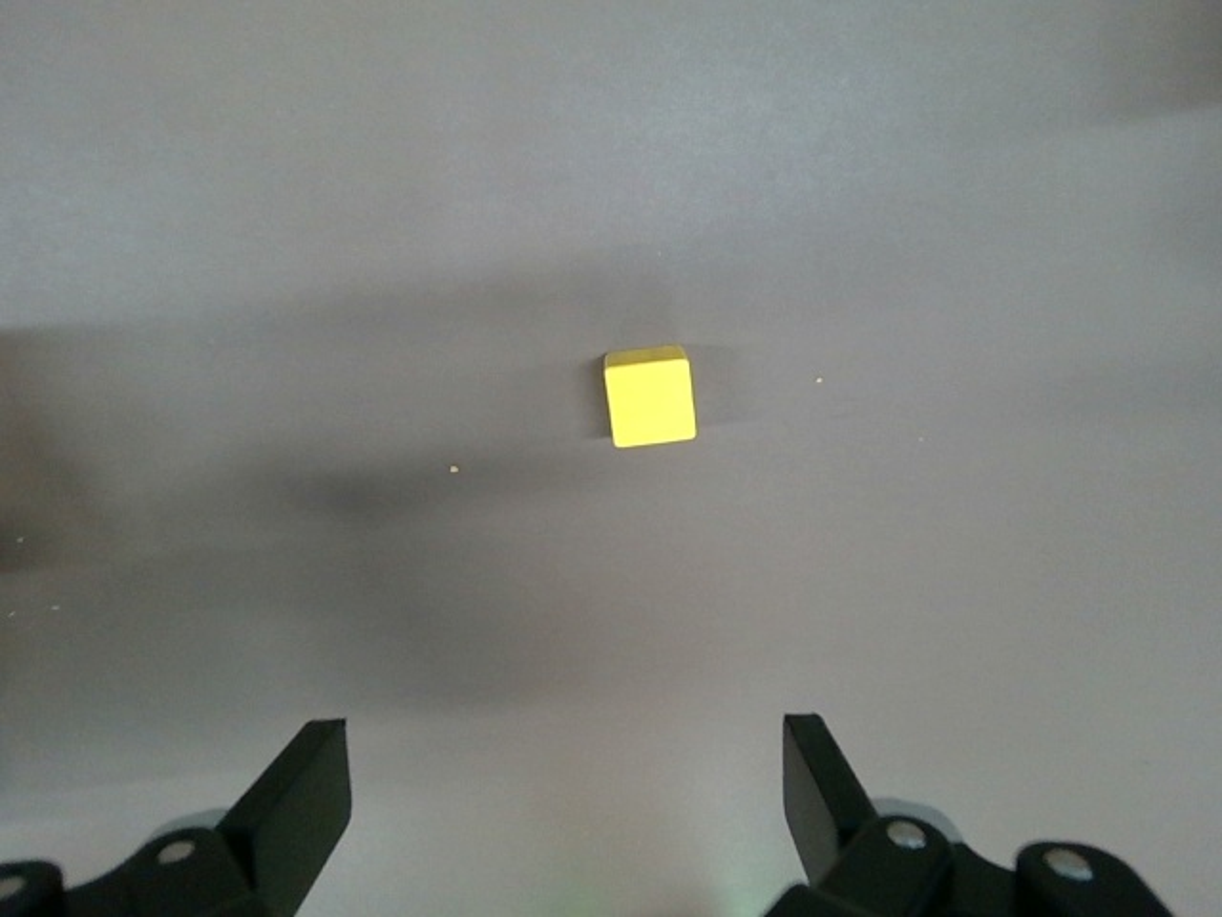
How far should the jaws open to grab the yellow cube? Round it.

That'd be about 5 cm.

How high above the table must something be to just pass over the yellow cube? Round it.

Its top is 4 cm up.

